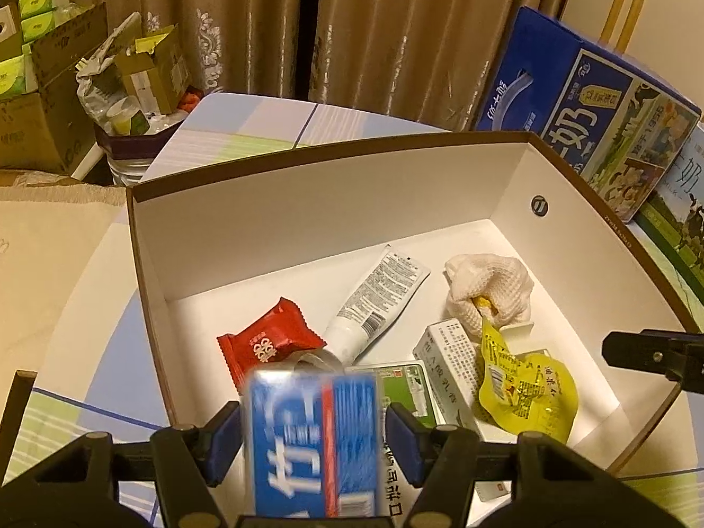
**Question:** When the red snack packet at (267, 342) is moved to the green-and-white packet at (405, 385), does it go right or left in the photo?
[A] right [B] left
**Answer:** [A]

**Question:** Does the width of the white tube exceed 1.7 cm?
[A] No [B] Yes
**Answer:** [B]

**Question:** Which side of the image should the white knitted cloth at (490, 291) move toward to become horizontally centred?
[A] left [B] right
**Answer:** [A]

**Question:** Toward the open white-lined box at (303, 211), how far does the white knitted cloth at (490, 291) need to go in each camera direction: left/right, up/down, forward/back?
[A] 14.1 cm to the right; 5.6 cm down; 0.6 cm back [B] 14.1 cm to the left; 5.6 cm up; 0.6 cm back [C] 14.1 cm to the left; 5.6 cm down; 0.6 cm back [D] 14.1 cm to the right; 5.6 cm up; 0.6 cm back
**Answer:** [B]

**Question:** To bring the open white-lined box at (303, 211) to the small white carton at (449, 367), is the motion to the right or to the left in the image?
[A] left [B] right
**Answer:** [B]

